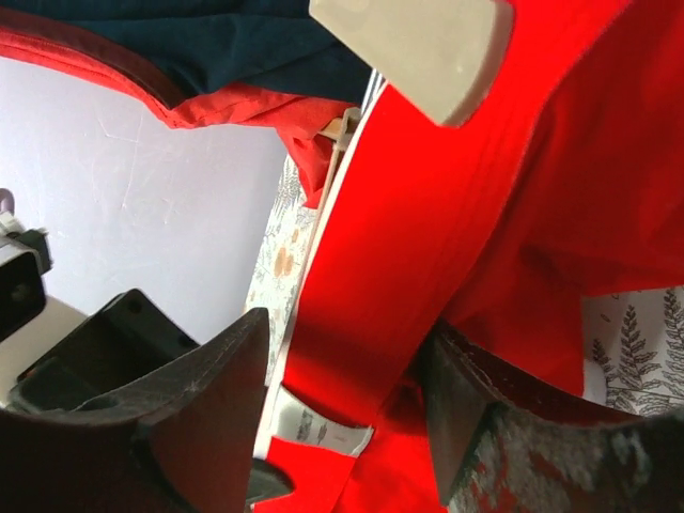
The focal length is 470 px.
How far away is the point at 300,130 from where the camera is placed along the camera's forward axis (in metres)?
0.436

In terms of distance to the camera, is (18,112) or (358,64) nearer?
(358,64)

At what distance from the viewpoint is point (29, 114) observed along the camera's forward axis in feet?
2.078

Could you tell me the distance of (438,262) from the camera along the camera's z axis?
11.3cm

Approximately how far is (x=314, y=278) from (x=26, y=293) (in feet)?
0.531

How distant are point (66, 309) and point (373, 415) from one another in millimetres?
177

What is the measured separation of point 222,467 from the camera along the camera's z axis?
0.092 metres

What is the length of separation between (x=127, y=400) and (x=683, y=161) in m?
0.166

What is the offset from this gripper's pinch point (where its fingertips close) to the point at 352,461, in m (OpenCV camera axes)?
(0.004, 0.057, 0.021)

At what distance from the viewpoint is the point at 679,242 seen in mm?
157

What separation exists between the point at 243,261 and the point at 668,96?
703mm

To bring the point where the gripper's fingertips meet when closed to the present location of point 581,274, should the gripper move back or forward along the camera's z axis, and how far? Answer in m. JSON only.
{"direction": "forward", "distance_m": 0.037}

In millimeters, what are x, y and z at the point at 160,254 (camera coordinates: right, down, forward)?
(-290, -2, 742)

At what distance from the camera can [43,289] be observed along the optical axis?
21.9 cm

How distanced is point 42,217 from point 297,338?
0.687m

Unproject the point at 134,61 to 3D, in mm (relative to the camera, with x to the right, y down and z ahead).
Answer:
(-172, -161, 384)

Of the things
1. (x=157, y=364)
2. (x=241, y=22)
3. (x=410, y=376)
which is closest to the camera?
(x=410, y=376)

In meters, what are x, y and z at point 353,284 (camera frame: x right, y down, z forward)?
(0.003, 0.008, 0.123)

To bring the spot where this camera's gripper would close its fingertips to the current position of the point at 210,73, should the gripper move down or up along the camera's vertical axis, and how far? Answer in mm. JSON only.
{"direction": "up", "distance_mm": 170}

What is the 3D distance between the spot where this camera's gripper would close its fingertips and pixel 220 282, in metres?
0.668

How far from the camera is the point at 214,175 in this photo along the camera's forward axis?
735 millimetres

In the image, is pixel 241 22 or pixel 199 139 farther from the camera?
pixel 199 139

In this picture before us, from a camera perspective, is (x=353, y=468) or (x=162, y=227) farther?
(x=162, y=227)

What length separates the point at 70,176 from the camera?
671 millimetres

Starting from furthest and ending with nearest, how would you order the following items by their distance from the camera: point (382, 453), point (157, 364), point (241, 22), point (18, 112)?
1. point (18, 112)
2. point (241, 22)
3. point (157, 364)
4. point (382, 453)

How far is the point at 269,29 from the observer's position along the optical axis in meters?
0.365

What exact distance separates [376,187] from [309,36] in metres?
0.298
